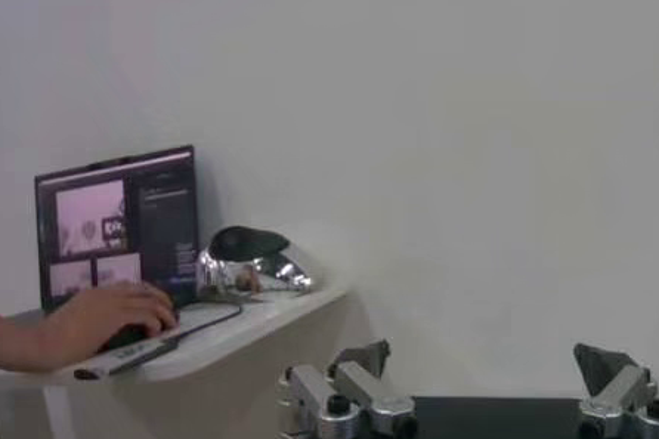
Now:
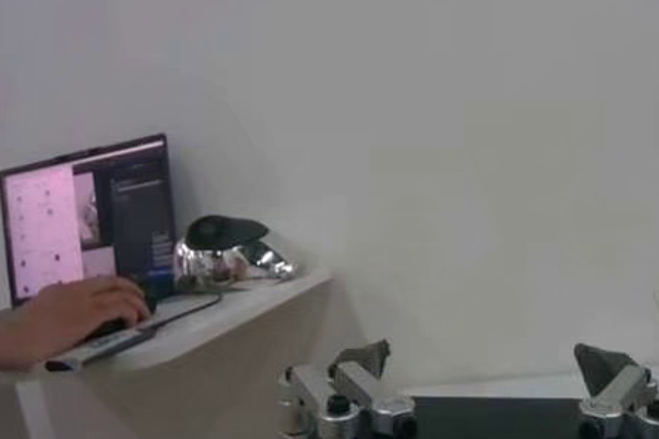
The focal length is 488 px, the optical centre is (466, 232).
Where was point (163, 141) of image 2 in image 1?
[190, 152]
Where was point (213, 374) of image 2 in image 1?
[230, 381]
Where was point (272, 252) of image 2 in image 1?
[292, 264]
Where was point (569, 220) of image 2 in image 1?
[587, 242]
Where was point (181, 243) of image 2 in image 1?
[204, 252]
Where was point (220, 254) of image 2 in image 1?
[242, 266]
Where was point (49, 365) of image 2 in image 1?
[77, 374]
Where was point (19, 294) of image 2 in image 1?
[51, 295]
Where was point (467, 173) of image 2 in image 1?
[486, 192]
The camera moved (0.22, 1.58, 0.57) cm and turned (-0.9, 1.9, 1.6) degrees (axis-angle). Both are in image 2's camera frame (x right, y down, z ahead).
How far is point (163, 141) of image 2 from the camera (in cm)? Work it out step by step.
Same point in image 1: (190, 152)
Lens distortion: small
Corrected for the turn = (190, 152) rotated by (0.9, -1.9, -1.6) degrees = (165, 151)
Shift in y = 151 - 141 = 10 px
Pixels from centre = 151 - 232 = -81 px
Depth = (focal length × move down - pixels from centre × move ahead) / shift = (488 × 1.58 - (-81) × 0.57) / 10 = (771.04 - (-46.17)) / 10 = 817.21 / 10 = 81.7 cm
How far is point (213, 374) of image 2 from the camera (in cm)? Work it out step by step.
Same point in image 1: (230, 381)
Lens distortion: small
Corrected for the turn = (230, 381) rotated by (0.9, -1.9, -1.6) degrees = (215, 382)
Shift in y = 382 - 374 = 8 px, too small to triangulate
Estimated depth ≈ 85.3 cm
